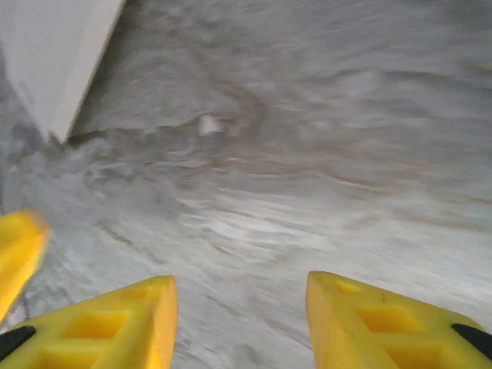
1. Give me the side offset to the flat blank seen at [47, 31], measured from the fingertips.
21 cm to the left
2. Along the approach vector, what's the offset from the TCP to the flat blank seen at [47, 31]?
About 33 cm
